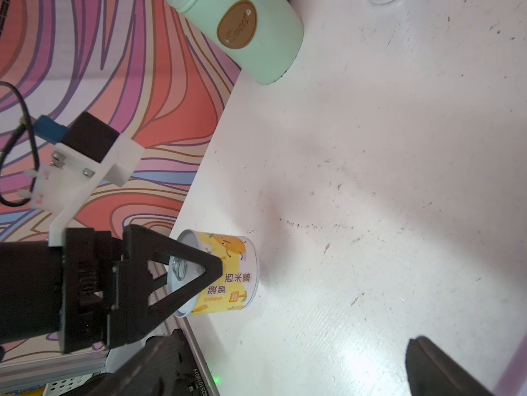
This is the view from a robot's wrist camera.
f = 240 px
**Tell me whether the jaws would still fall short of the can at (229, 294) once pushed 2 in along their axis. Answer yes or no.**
Yes.

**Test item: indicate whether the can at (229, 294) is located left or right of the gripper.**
Left.

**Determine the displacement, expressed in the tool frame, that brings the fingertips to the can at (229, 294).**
2.6 in left, 3.2 in down and 4.5 in forward.

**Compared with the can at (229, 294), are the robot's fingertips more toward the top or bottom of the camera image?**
Bottom.

